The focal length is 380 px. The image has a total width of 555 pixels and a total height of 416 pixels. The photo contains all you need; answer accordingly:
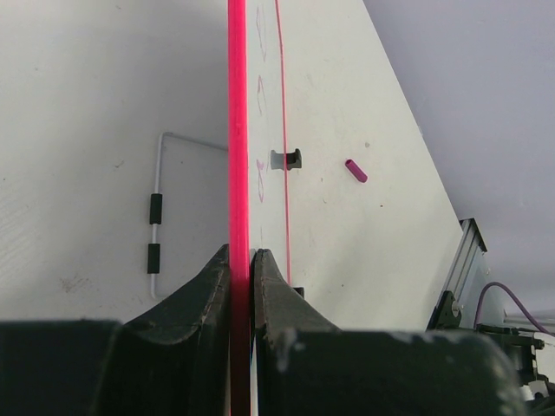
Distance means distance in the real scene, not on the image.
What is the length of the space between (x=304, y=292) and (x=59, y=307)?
266 millimetres

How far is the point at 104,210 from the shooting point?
11.62 inches

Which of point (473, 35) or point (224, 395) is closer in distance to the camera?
point (224, 395)

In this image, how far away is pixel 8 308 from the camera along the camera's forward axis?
242 millimetres

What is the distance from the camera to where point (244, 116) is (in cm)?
11.6

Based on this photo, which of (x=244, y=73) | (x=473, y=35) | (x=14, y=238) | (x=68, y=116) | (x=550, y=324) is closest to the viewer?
(x=244, y=73)

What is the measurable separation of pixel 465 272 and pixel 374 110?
40.2cm

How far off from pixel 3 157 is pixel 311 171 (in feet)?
1.09

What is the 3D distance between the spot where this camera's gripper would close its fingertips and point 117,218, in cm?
19.4

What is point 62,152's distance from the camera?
0.28m

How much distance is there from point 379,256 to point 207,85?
13.89 inches

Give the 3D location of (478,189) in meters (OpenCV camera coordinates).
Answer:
(0.406, -0.038, 0.777)

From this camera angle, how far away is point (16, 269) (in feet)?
0.81

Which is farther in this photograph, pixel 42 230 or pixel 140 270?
pixel 140 270

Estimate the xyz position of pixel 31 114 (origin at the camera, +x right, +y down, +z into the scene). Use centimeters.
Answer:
(-18.2, -6.9, 26.7)

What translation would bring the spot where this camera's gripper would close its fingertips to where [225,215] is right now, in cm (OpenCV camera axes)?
(-4.0, -1.1, 23.1)

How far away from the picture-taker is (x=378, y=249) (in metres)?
0.57

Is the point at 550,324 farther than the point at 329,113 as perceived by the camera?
Yes

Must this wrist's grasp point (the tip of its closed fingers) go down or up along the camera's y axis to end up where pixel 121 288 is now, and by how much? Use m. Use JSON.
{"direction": "down", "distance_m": 0.046}

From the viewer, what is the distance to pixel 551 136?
654mm

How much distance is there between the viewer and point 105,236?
0.29 metres

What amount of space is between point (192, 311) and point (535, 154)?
2.540 feet

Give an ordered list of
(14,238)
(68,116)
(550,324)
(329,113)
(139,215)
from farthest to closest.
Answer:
(550,324) > (329,113) > (139,215) > (68,116) > (14,238)

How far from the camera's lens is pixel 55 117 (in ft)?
0.91

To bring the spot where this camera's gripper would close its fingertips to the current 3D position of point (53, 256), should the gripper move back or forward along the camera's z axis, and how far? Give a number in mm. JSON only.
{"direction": "forward", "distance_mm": 116}

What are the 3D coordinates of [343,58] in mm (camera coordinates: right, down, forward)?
(100, -225, 572)

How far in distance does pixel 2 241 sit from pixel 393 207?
0.53 m
